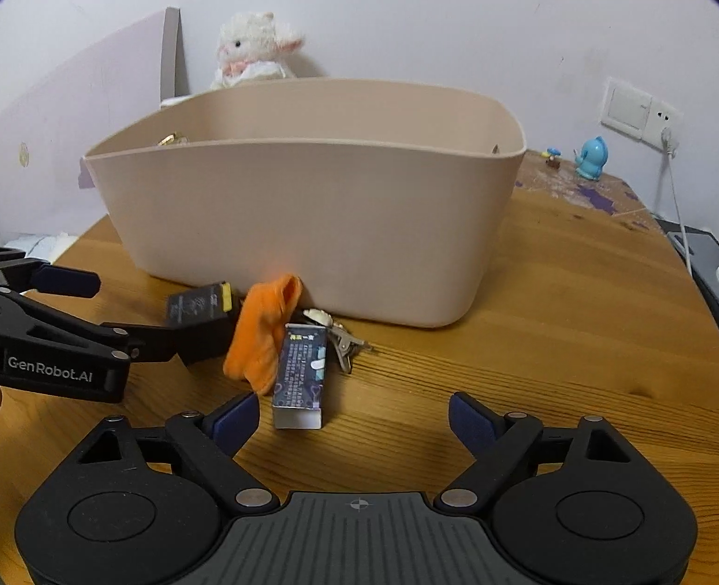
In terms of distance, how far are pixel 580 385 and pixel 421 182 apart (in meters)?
0.162

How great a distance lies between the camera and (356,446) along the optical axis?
163 millimetres

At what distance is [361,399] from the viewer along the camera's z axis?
0.184 metres

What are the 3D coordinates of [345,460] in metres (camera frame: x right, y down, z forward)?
(-0.007, 0.083, 0.158)

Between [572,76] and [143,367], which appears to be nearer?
[143,367]

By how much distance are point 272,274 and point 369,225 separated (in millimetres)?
72

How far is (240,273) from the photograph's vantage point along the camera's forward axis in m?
0.208

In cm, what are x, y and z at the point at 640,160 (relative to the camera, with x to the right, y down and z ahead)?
(51.1, -25.4, 44.8)

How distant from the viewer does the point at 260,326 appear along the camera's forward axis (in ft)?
0.580

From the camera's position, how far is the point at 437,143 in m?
0.308

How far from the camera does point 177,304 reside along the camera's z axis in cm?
19.3

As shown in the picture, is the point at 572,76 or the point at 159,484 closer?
the point at 159,484

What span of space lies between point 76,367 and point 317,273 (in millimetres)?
132

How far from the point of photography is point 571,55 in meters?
0.387

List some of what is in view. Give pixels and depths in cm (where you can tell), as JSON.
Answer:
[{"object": "cable", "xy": [664, 133]}, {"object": "round wooden table", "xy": [571, 342], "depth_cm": 21.1}, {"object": "orange cloth", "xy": [263, 334], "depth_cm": 17.8}, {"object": "dark blue printed box", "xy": [301, 380], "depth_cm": 16.4}, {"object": "blue figurine", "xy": [592, 158], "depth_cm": 42.7}, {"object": "large beige basket", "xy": [309, 221], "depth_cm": 16.6}]

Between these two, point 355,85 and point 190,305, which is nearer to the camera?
point 190,305

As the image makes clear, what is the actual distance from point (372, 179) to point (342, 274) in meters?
0.061

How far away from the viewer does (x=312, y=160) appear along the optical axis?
141 millimetres
